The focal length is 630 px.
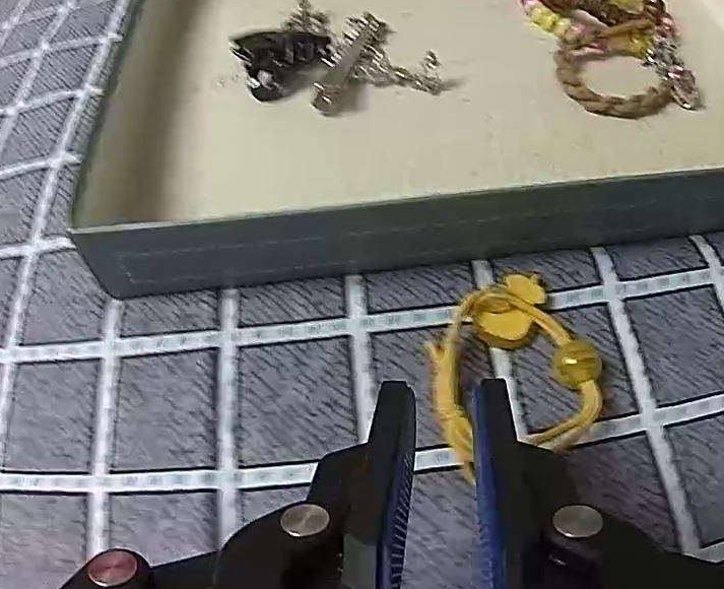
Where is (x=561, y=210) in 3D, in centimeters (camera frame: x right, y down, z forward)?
(5.8, -2.4, 17.4)

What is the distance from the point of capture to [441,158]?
215 millimetres

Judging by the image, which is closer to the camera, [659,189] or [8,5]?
[659,189]

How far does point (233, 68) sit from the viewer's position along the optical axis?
0.820ft

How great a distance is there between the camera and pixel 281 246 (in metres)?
0.18

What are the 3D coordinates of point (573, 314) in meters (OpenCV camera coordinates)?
(0.064, 0.007, 0.182)

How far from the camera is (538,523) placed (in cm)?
8.1

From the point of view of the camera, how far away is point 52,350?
0.19 m

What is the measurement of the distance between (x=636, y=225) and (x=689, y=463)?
0.08m

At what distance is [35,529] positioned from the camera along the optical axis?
0.508ft

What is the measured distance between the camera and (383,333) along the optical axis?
0.18 m

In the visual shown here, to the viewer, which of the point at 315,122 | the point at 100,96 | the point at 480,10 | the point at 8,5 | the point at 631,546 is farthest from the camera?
the point at 8,5

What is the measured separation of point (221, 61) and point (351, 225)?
0.13 m

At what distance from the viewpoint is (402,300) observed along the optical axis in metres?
0.19

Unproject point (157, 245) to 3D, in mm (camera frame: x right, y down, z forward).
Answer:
(-58, -13, 171)

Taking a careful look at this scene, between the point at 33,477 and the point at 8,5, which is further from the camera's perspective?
the point at 8,5

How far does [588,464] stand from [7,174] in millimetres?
242

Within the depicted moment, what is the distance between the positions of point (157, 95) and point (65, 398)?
0.13m

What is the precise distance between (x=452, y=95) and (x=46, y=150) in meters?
0.17

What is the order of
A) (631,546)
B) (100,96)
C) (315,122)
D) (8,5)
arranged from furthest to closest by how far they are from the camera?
(8,5) > (315,122) > (100,96) > (631,546)

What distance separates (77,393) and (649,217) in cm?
18.6

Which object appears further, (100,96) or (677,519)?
(100,96)

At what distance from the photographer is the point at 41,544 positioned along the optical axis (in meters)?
0.15
